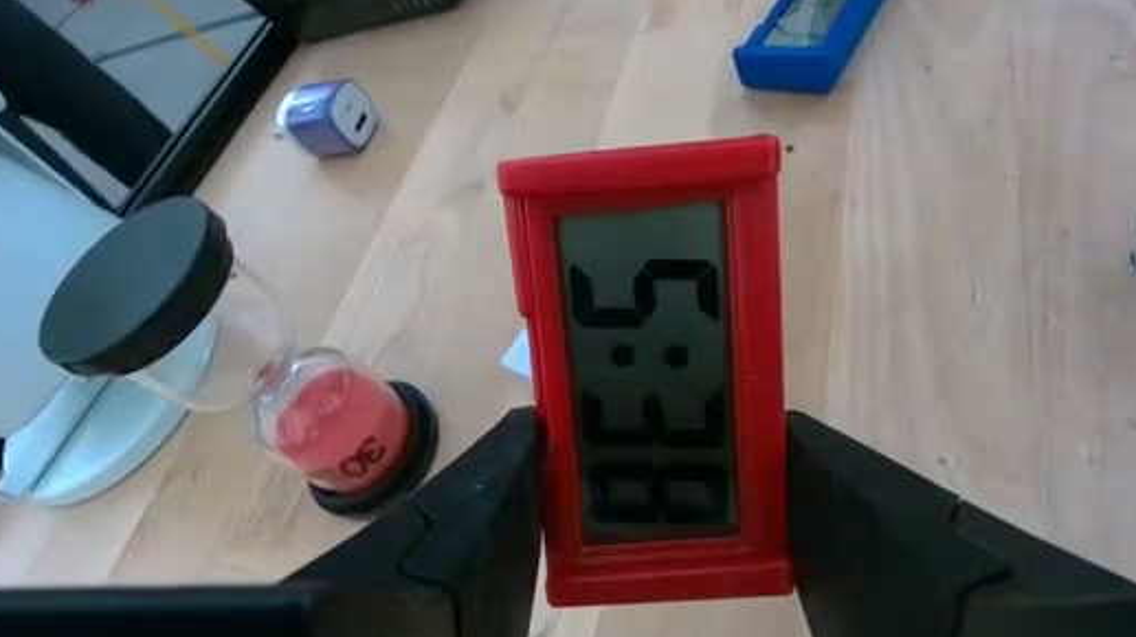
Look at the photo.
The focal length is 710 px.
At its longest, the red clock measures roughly 0.06 m.
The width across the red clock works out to 0.03 m.
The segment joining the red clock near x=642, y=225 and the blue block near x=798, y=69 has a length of 0.18 m.
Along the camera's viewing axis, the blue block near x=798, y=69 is 0.24 m out.
